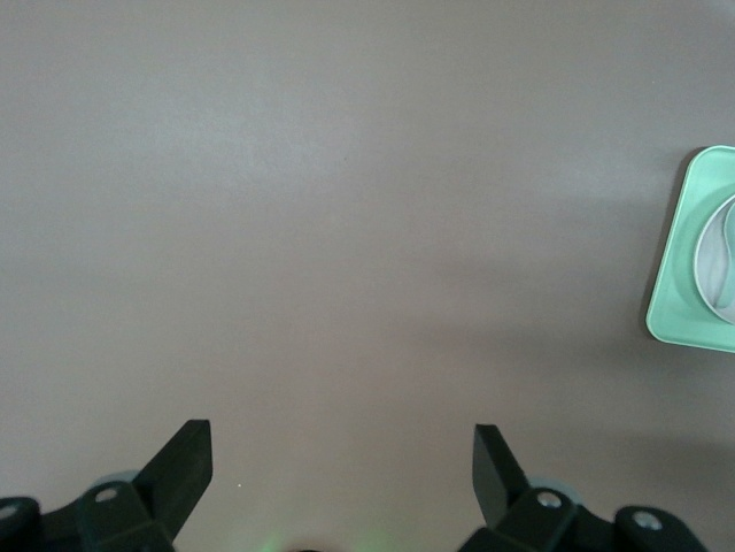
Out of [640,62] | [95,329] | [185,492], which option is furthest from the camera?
[95,329]

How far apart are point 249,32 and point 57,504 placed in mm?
755

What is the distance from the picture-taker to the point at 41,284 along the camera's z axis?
2.066 feet

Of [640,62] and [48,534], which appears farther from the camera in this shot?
[640,62]

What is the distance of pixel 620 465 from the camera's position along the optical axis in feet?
2.152

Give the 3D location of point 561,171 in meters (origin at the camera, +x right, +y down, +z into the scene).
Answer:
(0.251, -0.144, 0.586)

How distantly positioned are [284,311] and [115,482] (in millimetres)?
520

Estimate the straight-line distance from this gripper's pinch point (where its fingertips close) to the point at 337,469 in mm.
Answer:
553

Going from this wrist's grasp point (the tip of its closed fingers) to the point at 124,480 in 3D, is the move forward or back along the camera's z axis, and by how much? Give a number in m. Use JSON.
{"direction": "back", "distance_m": 0.047}

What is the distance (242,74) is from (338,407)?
475 millimetres

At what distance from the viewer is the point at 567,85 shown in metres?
0.568

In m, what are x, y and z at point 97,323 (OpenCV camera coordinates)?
(-0.396, 0.062, 0.638)

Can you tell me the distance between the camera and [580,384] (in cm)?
63.7

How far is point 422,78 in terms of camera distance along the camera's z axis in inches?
22.46

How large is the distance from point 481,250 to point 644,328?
0.846ft

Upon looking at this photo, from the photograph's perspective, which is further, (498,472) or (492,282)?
(492,282)

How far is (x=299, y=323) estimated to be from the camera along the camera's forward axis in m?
0.631

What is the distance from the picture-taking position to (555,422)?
647 millimetres

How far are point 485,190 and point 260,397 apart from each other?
433mm

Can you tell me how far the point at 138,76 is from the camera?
0.578 m

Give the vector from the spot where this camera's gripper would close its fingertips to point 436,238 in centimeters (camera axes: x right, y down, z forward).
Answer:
(10.0, -12.0, 44.1)

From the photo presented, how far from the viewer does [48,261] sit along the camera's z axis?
624mm

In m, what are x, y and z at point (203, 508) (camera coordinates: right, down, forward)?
(-0.260, 0.354, 0.687)

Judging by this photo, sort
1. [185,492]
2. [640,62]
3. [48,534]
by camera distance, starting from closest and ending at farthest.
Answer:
[48,534]
[185,492]
[640,62]

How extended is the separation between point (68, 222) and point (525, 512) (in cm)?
69.8

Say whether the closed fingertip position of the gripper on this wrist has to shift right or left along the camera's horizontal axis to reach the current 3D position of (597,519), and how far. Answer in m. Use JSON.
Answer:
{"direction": "right", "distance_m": 0.066}

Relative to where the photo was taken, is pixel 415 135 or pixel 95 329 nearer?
pixel 415 135
